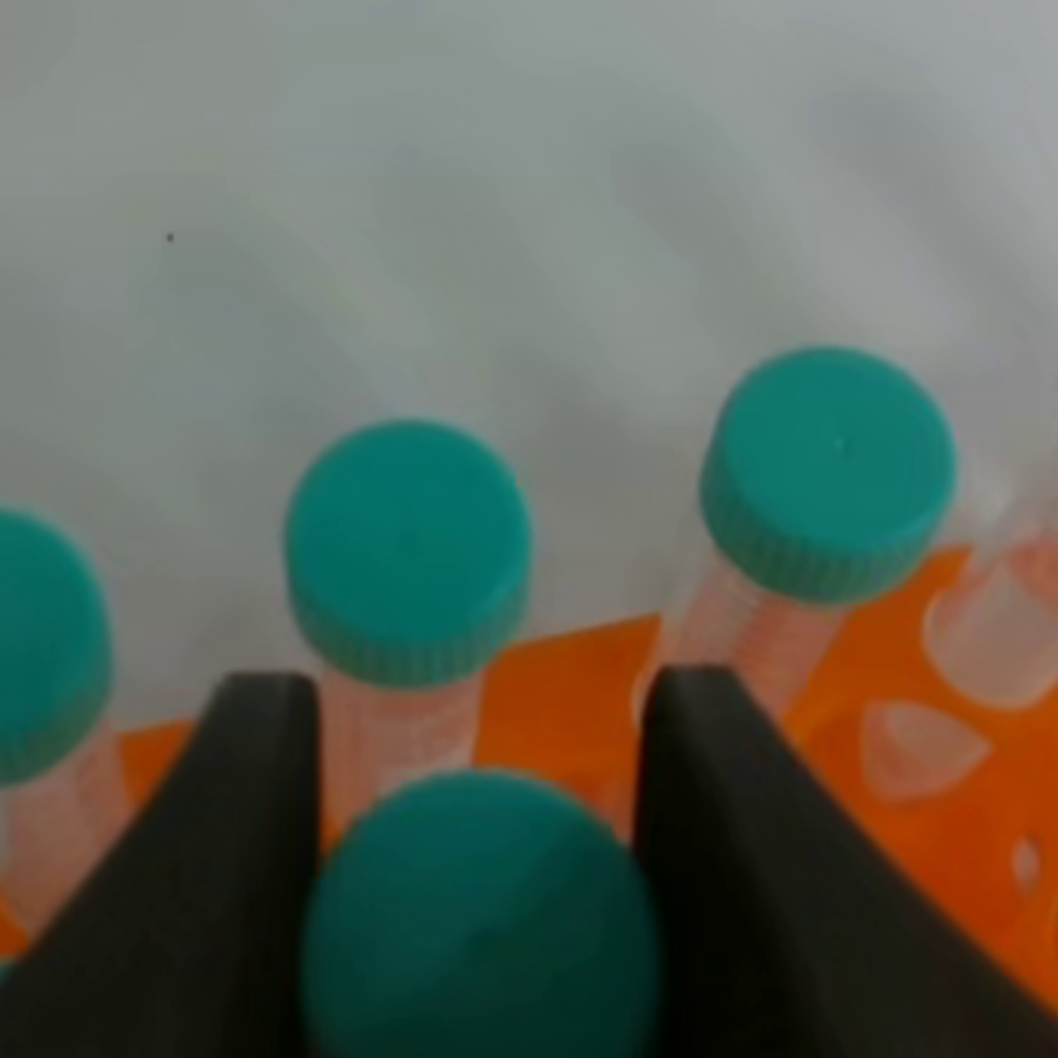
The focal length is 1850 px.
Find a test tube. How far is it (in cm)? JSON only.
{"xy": [483, 940], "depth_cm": 10.0}
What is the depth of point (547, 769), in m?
0.200
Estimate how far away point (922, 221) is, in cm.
31.7
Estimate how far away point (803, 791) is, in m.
0.103
